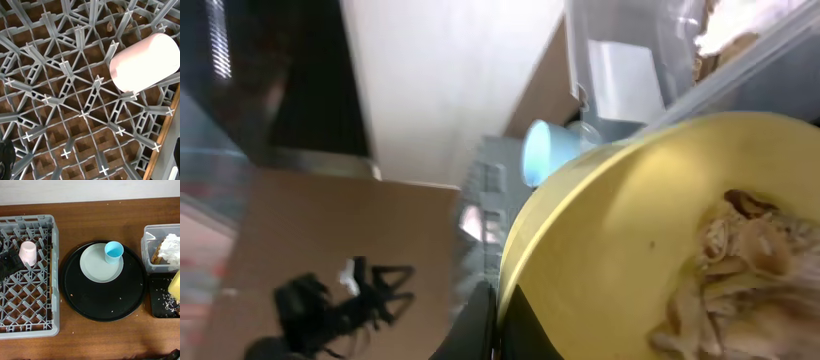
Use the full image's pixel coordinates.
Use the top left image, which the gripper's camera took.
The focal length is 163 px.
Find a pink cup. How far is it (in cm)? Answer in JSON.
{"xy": [145, 61], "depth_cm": 20.9}
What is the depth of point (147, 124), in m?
0.295
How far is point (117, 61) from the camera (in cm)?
24.9
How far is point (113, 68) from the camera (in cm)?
25.9
